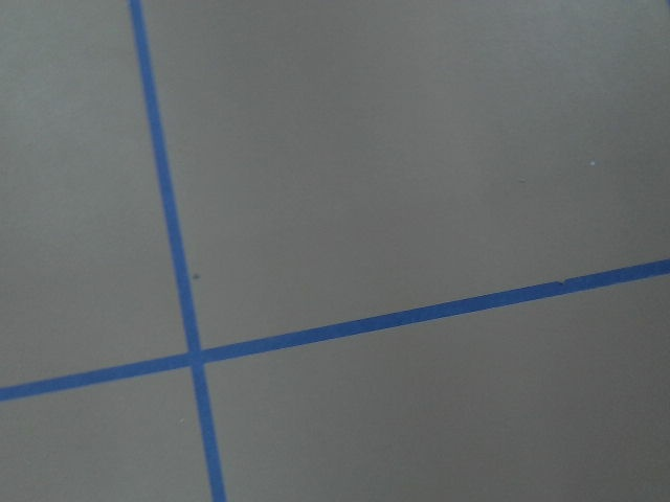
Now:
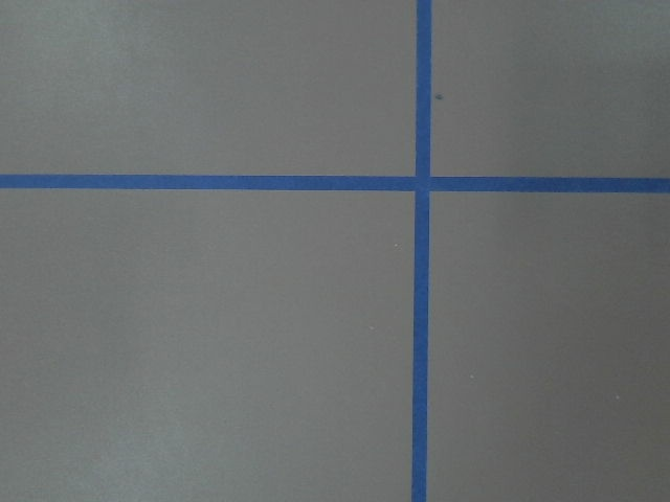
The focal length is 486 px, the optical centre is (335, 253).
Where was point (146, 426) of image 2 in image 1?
out of view
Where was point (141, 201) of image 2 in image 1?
out of view
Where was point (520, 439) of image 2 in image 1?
out of view
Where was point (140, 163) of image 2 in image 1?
out of view
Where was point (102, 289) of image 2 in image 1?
out of view
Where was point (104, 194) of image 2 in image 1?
out of view
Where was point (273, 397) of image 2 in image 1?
out of view
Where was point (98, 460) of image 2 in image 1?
out of view
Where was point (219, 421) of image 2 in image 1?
out of view
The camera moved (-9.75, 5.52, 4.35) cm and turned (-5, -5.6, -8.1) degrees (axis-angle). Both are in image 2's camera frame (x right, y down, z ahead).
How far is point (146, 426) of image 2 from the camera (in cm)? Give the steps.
Match in image 1: out of view, so can't triangulate
Depth ≈ 35.0 cm
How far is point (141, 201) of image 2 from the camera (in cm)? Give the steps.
Match in image 1: out of view, so can't triangulate
Depth ≈ 34.9 cm
